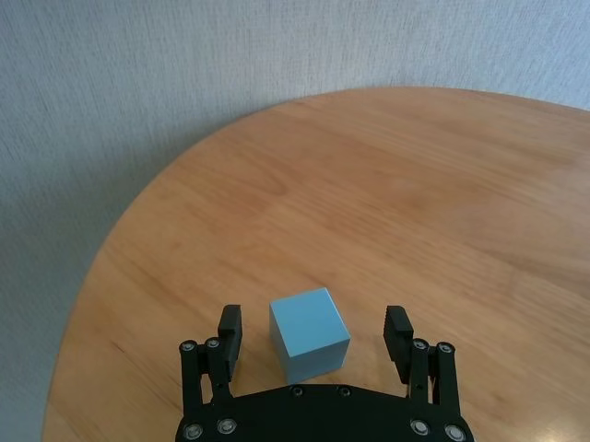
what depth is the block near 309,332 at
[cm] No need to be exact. 16 cm
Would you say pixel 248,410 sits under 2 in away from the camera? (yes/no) No
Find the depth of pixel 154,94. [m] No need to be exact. 0.35 m
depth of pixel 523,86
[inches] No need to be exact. 23 in
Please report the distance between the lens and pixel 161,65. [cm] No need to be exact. 34 cm
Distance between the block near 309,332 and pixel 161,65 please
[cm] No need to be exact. 29 cm
